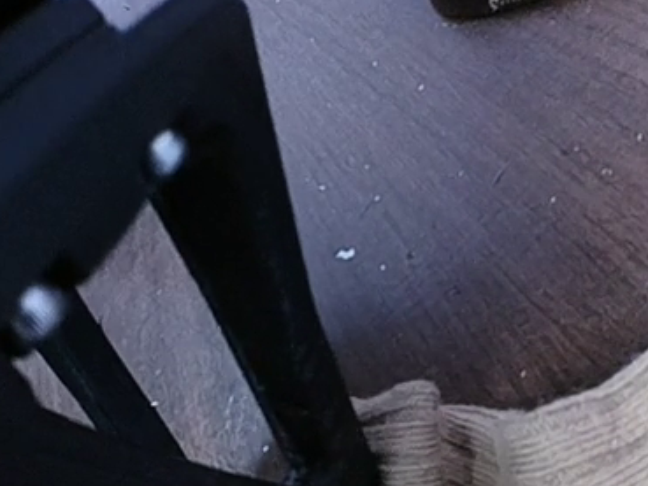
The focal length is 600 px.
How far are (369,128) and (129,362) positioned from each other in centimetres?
10.0

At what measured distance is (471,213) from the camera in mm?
121

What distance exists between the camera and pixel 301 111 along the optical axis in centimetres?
17.6

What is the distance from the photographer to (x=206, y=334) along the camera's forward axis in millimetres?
158

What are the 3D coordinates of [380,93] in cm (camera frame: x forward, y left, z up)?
(15.7, -1.5, 4.0)

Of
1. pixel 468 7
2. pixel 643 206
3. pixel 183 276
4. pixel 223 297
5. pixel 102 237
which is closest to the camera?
pixel 102 237

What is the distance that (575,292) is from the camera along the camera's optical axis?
9.9 cm

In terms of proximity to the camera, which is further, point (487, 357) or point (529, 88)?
point (529, 88)

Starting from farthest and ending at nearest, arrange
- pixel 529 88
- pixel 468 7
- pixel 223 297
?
1. pixel 468 7
2. pixel 529 88
3. pixel 223 297

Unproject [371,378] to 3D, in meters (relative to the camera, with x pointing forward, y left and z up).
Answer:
(0.119, -0.010, -0.027)

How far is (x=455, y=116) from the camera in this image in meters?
0.14

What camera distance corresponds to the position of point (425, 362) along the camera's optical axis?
11.2 cm

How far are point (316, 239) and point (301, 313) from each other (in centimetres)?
7.3

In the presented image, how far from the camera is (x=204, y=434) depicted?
141mm

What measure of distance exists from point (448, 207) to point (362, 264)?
0.076ft

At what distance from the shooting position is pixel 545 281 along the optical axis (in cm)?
10.4

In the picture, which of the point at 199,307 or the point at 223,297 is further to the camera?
the point at 199,307

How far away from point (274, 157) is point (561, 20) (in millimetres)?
95

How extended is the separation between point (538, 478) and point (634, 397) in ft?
0.07

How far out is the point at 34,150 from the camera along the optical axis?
40mm

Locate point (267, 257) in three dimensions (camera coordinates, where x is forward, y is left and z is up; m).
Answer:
(0.070, 0.007, -0.002)

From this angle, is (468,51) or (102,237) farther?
(468,51)

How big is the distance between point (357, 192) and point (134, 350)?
87 mm
